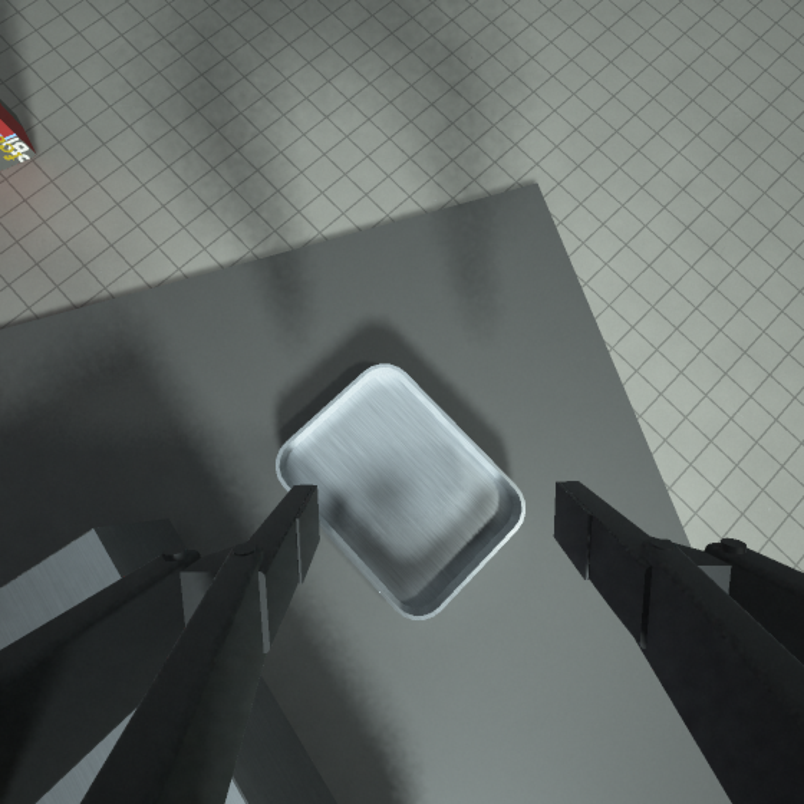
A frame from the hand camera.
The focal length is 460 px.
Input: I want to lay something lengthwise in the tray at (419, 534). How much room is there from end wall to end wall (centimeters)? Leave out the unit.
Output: 9.1
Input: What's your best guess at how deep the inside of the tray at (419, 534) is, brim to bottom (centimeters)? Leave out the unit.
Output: 1.4
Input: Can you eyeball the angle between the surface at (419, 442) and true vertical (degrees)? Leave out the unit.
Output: 90
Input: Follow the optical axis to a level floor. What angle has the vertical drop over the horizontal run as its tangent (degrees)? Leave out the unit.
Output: 79
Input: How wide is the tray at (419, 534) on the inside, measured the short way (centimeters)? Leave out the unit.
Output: 6.8
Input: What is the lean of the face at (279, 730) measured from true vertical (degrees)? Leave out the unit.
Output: 0
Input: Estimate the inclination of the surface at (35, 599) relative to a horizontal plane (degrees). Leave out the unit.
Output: 0
